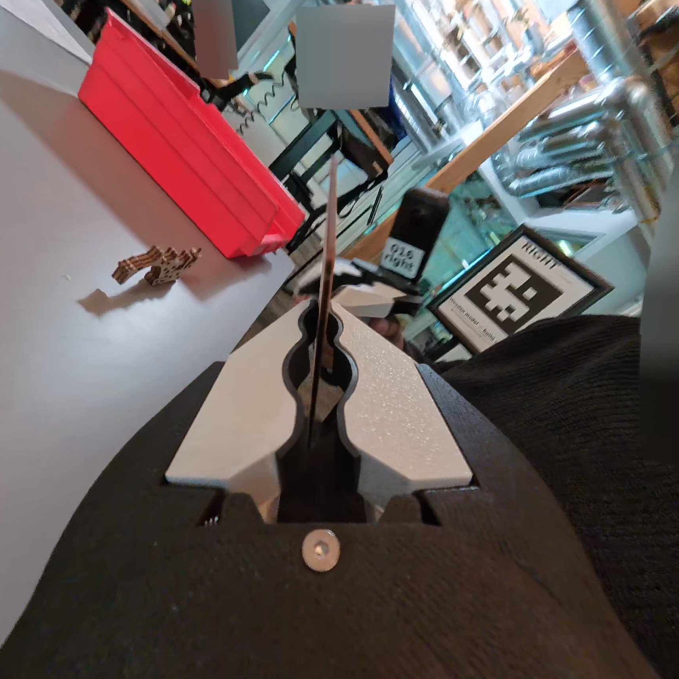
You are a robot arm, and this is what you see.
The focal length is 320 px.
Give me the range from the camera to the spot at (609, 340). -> around 303 mm
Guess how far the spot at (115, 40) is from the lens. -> around 346 mm
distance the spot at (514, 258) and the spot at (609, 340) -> around 569 mm
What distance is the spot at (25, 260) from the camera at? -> around 186 mm
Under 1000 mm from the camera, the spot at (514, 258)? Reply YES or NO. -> YES
